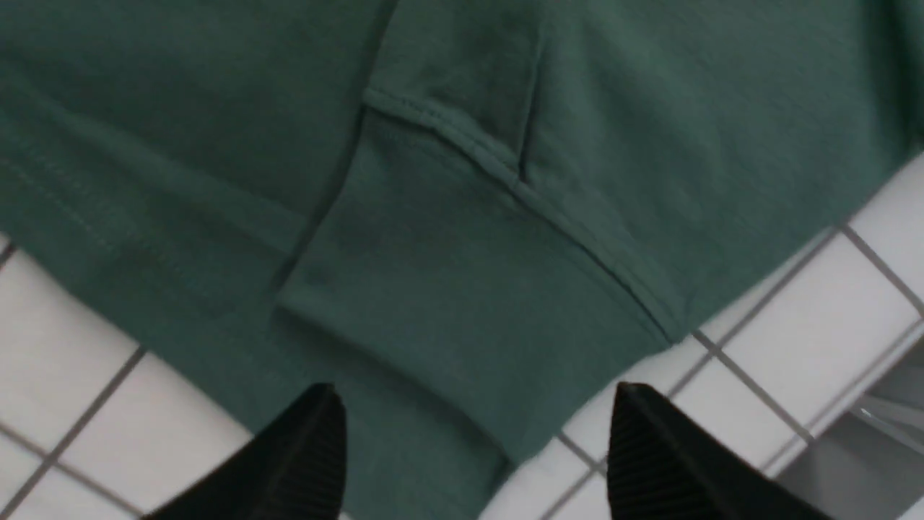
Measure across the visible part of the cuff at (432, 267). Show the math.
True size ≈ 9.4 cm
Opposite edges: (334, 202), (607, 383)
Size in the image = √((607 − 334)² + (383 − 202)²) = 328 px
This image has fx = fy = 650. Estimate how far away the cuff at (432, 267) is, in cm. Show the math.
Distance from the camera = focal length × true size ÷ size in the image = 650 × 9.4 ÷ 328 = 18.6 cm
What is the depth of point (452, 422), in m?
0.200
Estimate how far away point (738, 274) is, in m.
0.189
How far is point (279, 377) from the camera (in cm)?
18.7
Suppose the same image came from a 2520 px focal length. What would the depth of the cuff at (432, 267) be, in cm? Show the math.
Distance from the camera = focal length × true size ÷ size in the image = 2520 × 9.4 ÷ 328 = 72.2 cm
